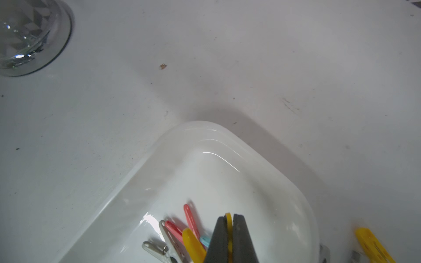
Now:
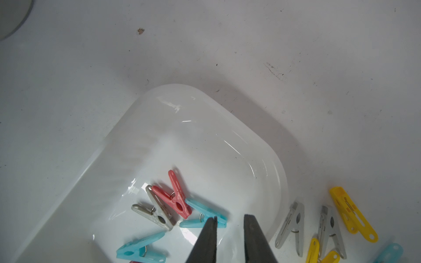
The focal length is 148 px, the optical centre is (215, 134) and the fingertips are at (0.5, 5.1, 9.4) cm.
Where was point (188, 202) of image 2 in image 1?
[203, 241]
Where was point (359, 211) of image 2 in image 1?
[392, 259]
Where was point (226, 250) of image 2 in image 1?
out of view
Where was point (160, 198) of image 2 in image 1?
[173, 235]
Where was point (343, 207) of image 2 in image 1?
[373, 253]
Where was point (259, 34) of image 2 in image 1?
[273, 71]
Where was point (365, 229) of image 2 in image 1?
out of view
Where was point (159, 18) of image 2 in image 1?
[181, 56]
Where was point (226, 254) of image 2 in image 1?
out of view
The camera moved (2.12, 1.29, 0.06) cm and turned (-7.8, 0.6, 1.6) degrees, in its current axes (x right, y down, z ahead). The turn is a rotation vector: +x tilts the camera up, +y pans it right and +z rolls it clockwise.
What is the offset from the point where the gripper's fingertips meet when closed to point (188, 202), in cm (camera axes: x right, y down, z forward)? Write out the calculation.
Match in image 1: (203, 241)
Lens distortion: small
With the camera's turn undone = (203, 241) rotated by (7.8, -0.6, -1.6) degrees = (205, 213)
Disparity in x = 205 − 188 = 17 px
Pixels from centre = 205 − 215 = -10 px
Depth = (focal length × move right − pixels from centre × move ahead) ÷ disparity = (148 × 2.12 − (-10) × 0.06) ÷ 17 = (313.76 − (-0.6)) ÷ 17 = 314.36 ÷ 17 = 18.5 cm
Right of the camera ≈ -3.4 cm
Down from the camera ≈ 7.9 cm
Offset = (right, down, depth) − fingertips = (-3.4, 7.9, 18.5) − (0.5, 5.1, 9.4) = (-3.9, 2.8, 9.1) cm
Is that point where the fingertips would close? no
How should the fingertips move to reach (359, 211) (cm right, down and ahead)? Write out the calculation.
Match in image 1: (392, 259)
Lens distortion: small, but non-square pixels can throw off triangulation
Estimated depth ≈ 18.0 cm
Right of the camera ≈ 17.6 cm
Down from the camera ≈ 8.8 cm
Offset = (right, down, depth) − fingertips = (17.6, 8.8, 18.0) − (0.5, 5.1, 9.4) = (17.1, 3.7, 8.6) cm
Is that point where the fingertips would close? no
